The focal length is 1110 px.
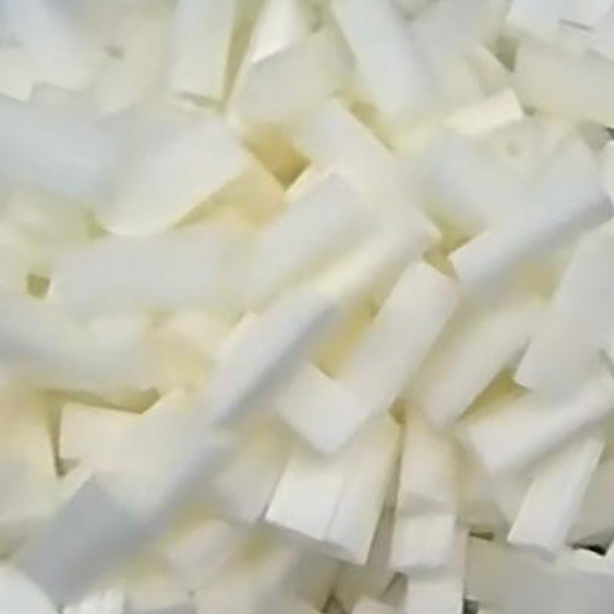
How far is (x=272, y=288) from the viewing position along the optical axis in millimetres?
319

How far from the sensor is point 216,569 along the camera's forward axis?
33.1 cm

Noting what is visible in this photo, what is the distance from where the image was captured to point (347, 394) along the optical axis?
1.033ft

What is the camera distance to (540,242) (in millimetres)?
303

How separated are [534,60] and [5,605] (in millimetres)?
245

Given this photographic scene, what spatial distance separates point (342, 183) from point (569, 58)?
115mm

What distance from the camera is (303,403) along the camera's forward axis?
12.36 inches

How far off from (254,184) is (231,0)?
0.058m

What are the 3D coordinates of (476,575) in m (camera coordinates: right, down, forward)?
(0.056, 0.088, 0.355)

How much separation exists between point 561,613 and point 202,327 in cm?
13.7

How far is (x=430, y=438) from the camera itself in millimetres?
326

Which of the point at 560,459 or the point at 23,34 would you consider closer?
the point at 560,459

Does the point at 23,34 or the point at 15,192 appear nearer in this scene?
the point at 15,192

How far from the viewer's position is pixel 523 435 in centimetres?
31.5

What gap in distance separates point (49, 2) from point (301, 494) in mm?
178

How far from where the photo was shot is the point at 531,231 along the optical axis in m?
0.302

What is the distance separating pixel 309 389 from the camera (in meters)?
0.314

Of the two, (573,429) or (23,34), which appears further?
(23,34)

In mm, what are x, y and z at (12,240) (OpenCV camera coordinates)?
(-83, -18, 334)

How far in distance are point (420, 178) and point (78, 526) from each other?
137 mm

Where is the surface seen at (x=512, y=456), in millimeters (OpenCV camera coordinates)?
(60, 43, 316)
